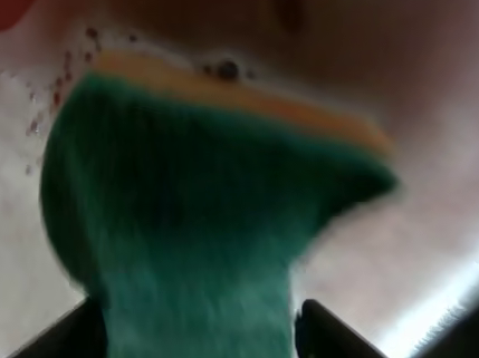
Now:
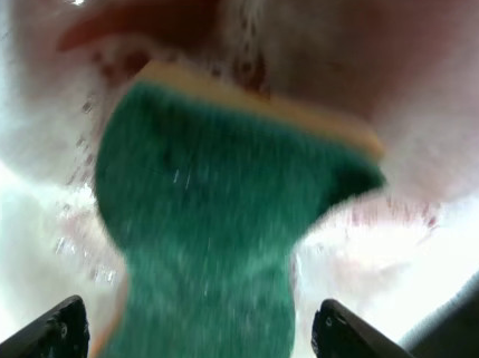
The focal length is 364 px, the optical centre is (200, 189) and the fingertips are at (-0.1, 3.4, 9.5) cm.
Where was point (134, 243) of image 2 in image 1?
[95, 272]
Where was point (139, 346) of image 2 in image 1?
out of view
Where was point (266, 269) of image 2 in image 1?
[260, 293]
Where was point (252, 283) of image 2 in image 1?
[245, 311]
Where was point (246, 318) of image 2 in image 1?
[238, 350]
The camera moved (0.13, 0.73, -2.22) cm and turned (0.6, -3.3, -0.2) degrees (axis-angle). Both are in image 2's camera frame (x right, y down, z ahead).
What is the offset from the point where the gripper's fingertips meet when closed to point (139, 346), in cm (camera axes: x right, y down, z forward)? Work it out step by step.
Same point in image 1: out of view, so can't triangulate
Estimated depth: about 13.8 cm
Right of the camera = (x - centre x) * depth / focal length = (139 - 200) * 13.8 / 364 = -2.3 cm
Down from the camera = (y - centre y) * depth / focal length = (346 - 189) * 13.8 / 364 = 6.0 cm
From the fingertips = (right, down, depth) - fingertips = (-2.3, 6.0, 13.8) - (-0.1, 3.4, 9.5) = (-2.2, 2.6, 4.3) cm
If I closed now, would that point be between the fingertips? no
